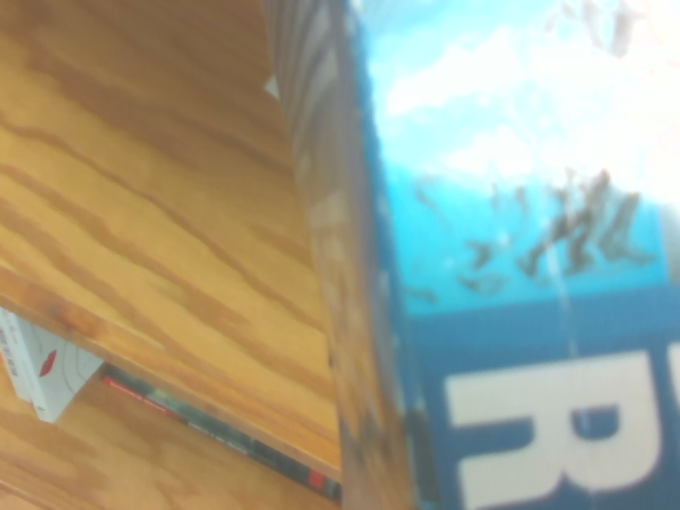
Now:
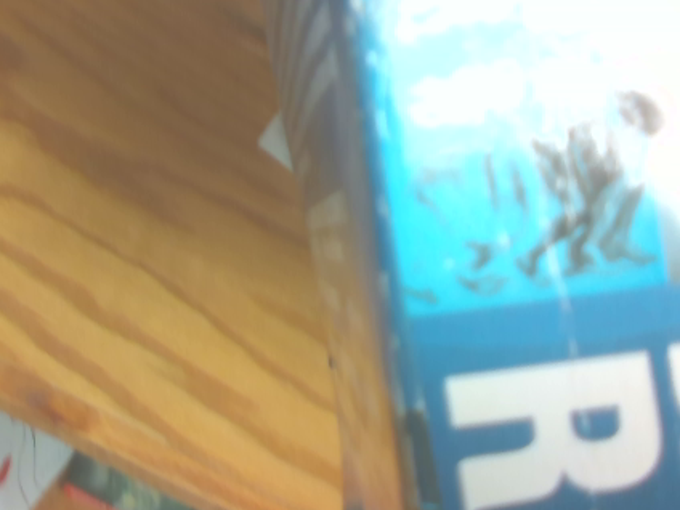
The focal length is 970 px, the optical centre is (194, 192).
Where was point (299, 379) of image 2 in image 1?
[285, 298]
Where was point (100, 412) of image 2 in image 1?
[107, 323]
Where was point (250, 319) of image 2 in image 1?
[245, 246]
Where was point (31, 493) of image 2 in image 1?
[74, 381]
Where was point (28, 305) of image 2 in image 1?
[48, 232]
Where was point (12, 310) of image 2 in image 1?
[34, 236]
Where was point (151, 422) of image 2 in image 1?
[151, 332]
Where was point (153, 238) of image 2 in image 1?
[161, 173]
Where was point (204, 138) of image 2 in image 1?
[213, 82]
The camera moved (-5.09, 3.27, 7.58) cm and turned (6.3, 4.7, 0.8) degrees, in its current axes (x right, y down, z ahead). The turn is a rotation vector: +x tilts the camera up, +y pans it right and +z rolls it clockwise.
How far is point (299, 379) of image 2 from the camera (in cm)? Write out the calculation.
Match in image 1: (285, 298)
Lens distortion: small
With the camera's turn undone = (285, 298) rotated by (-6.3, -4.7, -0.8) degrees = (208, 406)
Shift in x = 208 - 299 = -91 px
Pixels from centre = 208 - 194 = 14 px
Depth = (focal length * move right - pixels from centre * move ahead) / shift = (970 * (-5.09) - 14 * 7.58) / (-91) = (-4937.3 - 106.12) / (-91) = -5043.42 / (-91) = 55.4 cm
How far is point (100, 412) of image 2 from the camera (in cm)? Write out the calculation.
Match in image 1: (107, 323)
Lens distortion: small
With the camera's turn undone = (107, 323) rotated by (-6.3, -4.7, -0.8) degrees = (26, 438)
Shift in x = 26 - 100 = -74 px
Pixels from centre = 26 - 194 = -168 px
Depth = (focal length * move right - pixels from centre * move ahead) / shift = (970 * (-5.09) - (-168) * 7.58) / (-74) = (-4937.3 - (-1273.44)) / (-74) = -3663.86 / (-74) = 49.5 cm
